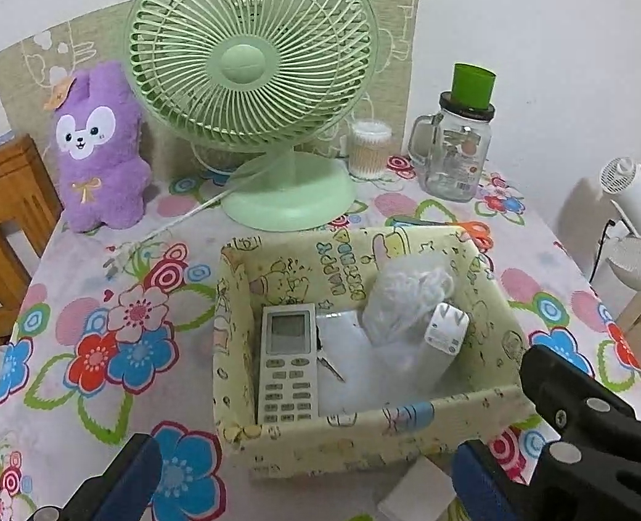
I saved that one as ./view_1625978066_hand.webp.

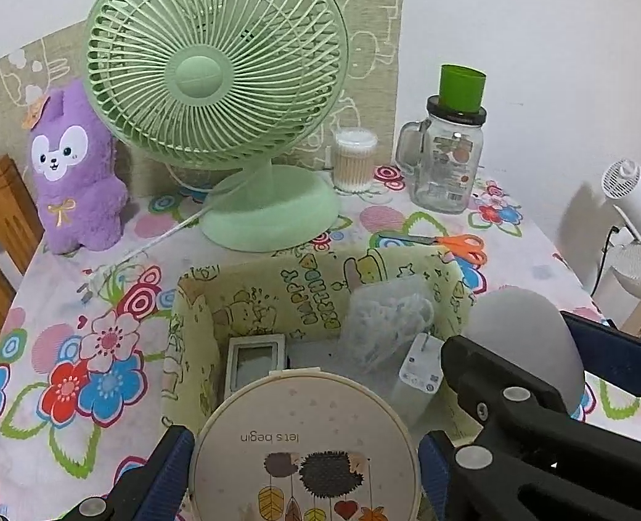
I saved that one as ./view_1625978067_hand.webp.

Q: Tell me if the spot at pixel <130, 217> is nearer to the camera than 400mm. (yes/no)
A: no
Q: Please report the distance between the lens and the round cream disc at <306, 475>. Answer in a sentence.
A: The round cream disc at <306, 475> appears at a camera distance of 100mm.
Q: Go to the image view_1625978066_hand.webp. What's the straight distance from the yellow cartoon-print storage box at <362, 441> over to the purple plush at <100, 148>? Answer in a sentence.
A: A string stretched from the yellow cartoon-print storage box at <362, 441> to the purple plush at <100, 148> would measure 433mm.
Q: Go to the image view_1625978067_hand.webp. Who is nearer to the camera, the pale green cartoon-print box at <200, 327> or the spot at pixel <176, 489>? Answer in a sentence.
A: Comparing the pale green cartoon-print box at <200, 327> with the spot at pixel <176, 489>, the nearer to the camera is the spot at pixel <176, 489>.
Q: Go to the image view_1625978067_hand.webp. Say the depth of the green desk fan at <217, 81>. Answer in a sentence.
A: From where the picture was taken, the green desk fan at <217, 81> is about 251mm away.
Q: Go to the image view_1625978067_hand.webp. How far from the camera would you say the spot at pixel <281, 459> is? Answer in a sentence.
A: The estimated depth of the spot at pixel <281, 459> from the camera is 102mm.
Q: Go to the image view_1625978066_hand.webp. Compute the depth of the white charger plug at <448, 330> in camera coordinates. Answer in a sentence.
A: The white charger plug at <448, 330> lies at roughly 266mm from the camera.
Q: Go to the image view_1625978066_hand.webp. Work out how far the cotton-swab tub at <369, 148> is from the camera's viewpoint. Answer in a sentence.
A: The cotton-swab tub at <369, 148> is at a depth of 502mm.
